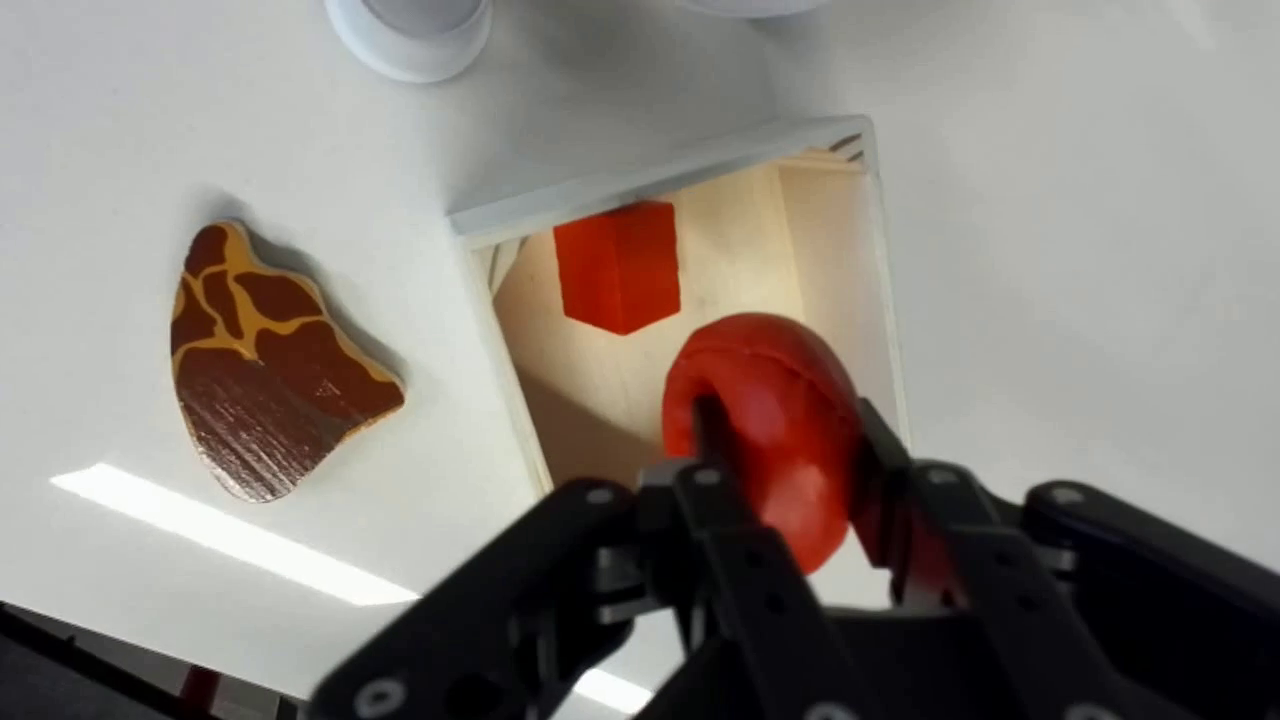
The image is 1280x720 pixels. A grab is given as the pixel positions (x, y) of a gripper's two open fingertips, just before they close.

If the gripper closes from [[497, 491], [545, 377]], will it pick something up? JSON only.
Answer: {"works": false, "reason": "slips"}

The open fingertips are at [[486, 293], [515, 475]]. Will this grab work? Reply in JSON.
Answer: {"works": true}

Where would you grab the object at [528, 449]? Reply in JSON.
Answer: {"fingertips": [[465, 401], [547, 373]]}

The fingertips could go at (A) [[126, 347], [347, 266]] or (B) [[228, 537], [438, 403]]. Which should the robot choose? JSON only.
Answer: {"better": "A", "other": "slips"}

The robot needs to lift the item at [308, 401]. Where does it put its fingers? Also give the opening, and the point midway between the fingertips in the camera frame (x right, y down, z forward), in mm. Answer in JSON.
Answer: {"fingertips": [[144, 436], [363, 285]], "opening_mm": 86, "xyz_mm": [-130, -1, 246]}

